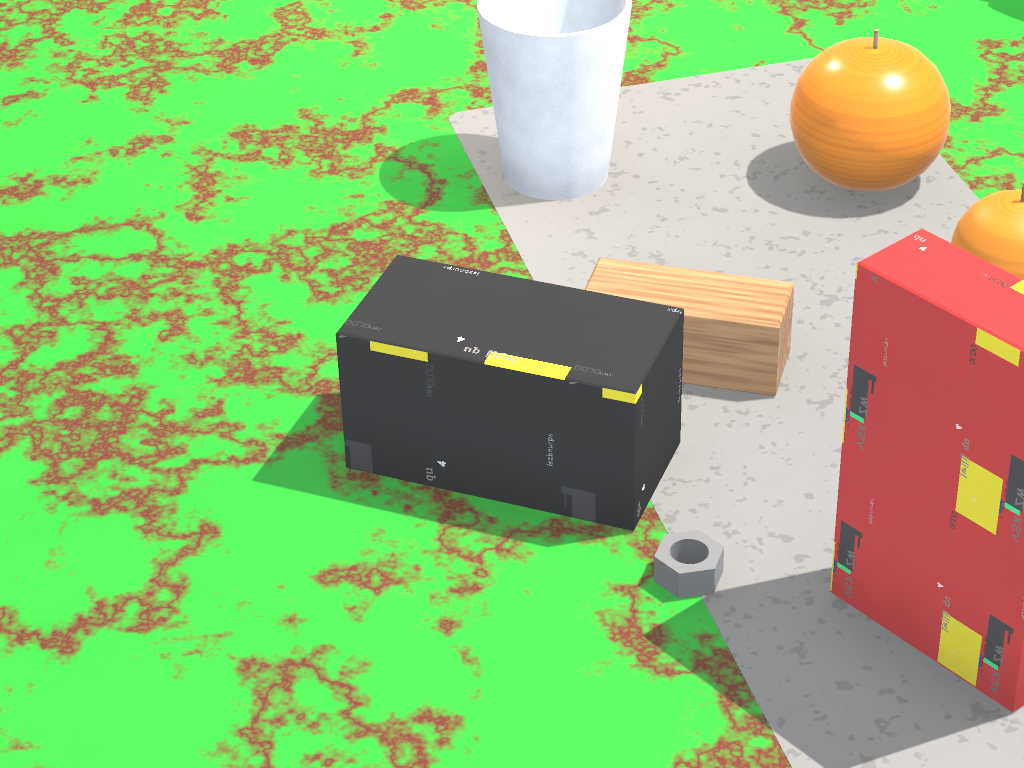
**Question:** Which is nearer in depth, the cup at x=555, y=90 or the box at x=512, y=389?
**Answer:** The box.

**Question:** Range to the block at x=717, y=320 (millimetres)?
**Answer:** 1019 mm.

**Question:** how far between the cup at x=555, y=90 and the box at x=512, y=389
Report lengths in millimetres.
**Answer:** 250 mm.

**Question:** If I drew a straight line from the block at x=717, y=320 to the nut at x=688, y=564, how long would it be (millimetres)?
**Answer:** 145 mm.

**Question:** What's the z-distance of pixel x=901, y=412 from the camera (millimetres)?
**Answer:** 843 mm.

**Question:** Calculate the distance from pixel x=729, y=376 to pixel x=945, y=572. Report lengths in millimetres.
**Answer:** 201 mm.

